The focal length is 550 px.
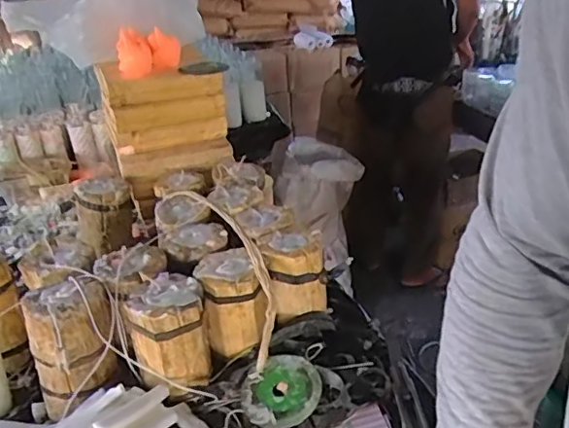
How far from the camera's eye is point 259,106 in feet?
5.34

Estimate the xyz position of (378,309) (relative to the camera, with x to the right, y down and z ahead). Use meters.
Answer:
(0.322, 0.329, 1.892)

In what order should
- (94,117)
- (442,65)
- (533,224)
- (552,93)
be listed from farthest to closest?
(442,65)
(94,117)
(533,224)
(552,93)

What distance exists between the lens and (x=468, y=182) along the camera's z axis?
6.260 ft

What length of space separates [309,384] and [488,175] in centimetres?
34.8

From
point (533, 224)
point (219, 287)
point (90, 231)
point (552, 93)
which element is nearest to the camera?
point (552, 93)

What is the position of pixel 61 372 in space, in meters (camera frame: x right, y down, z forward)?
(-0.253, 0.179, 0.625)

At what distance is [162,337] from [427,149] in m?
1.55

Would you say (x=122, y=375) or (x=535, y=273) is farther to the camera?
(x=122, y=375)

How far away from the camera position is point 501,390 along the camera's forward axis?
0.42 m

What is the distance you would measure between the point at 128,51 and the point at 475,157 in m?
1.53

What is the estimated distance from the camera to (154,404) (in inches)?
23.75

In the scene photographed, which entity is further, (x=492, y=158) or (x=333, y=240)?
(x=333, y=240)

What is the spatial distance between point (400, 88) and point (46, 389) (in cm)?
148.5

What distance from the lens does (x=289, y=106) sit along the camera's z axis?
9.634 feet

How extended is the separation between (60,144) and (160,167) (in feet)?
1.34

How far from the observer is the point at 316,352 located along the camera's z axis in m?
0.68

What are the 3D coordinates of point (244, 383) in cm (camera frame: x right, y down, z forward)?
(-4.8, 20.1, 65.2)

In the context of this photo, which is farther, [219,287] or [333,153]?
[333,153]

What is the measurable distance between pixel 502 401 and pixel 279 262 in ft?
1.12

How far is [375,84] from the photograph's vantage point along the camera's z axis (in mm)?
1880

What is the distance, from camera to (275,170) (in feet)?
5.63

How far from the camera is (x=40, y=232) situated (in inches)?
42.48
